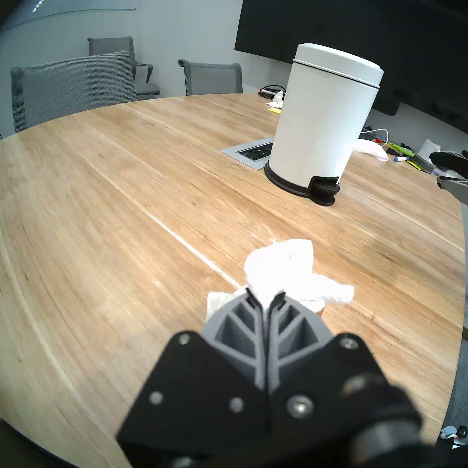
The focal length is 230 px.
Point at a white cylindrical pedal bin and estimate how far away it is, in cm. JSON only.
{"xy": [332, 85], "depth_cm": 35.1}
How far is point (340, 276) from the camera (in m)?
0.334
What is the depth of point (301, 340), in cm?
9.3
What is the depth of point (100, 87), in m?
0.680
